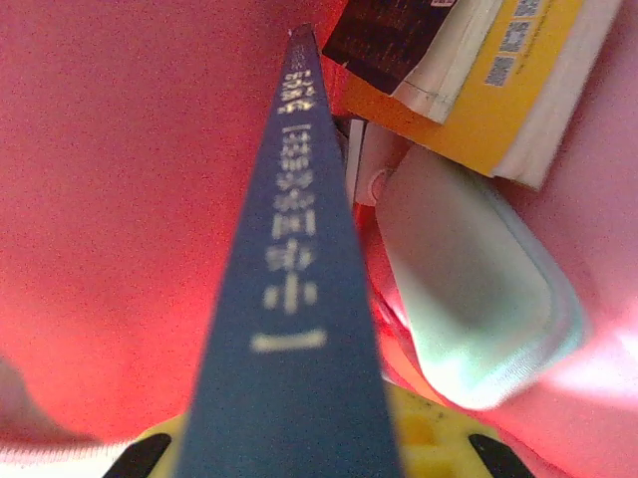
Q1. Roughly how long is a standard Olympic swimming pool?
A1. 50 metres

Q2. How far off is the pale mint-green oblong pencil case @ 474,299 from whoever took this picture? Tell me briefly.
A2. 17.8cm, roughly.

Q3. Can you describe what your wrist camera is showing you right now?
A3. I'm looking into a bright red and pink space, with a long dark blue object with pale lettering running up the middle of my view. To the right are a pale mint-green rounded case and some books, one of them with a yellow-orange cover. Parts of something yellow and black show at the bottom edge, probably my gripper.

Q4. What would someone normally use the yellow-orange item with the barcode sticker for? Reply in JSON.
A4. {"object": "book", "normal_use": "reading"}

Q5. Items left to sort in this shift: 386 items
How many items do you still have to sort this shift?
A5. I still have 386 items to sort this shift.

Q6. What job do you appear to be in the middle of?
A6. Packing or unpacking a red bag

